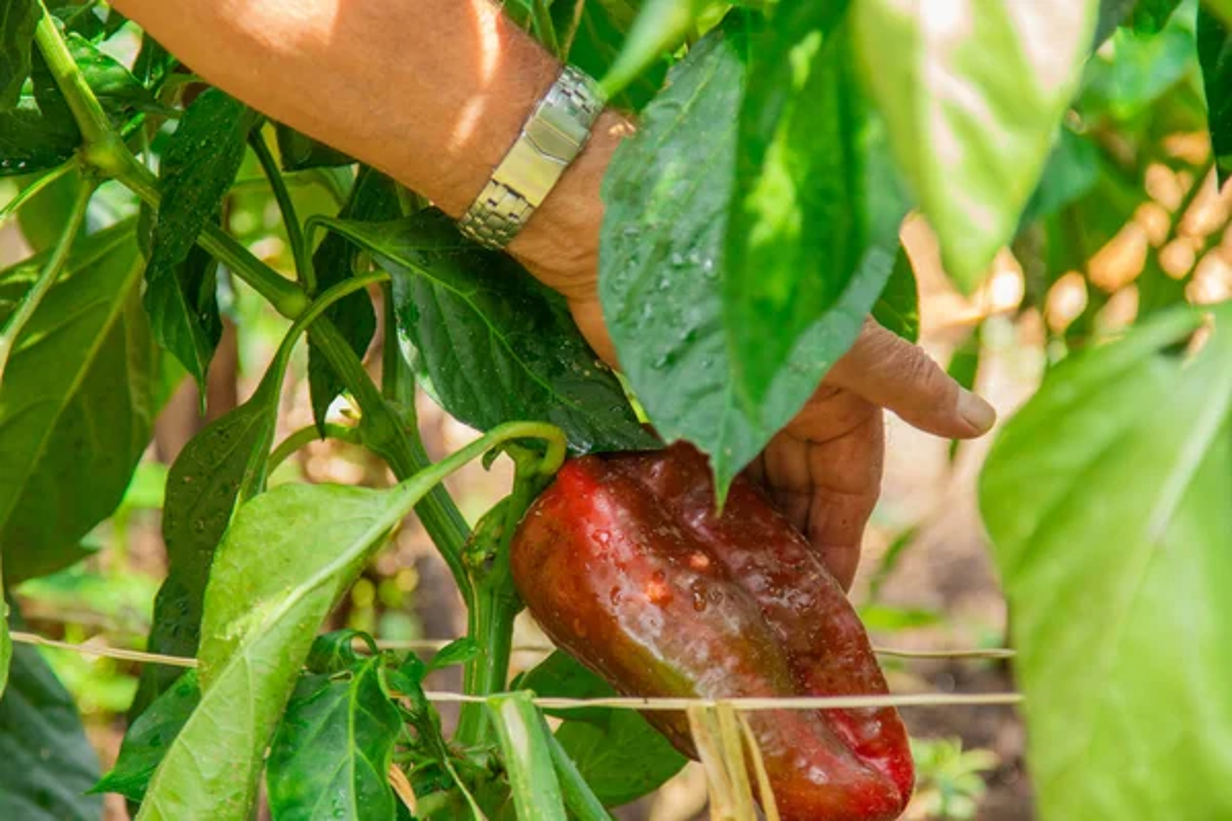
A gripper closing on the large green leaf seen at x=690, y=265 needs an opening of about 7.3 centimeters.
The true width of the sunlit leaf seen at x=495, y=335 is 5.0 centimeters.
The true width of the wristwatch is 1.7 centimeters.
The camera is separated from the large green leaf seen at x=690, y=265 by 57.6 centimeters.
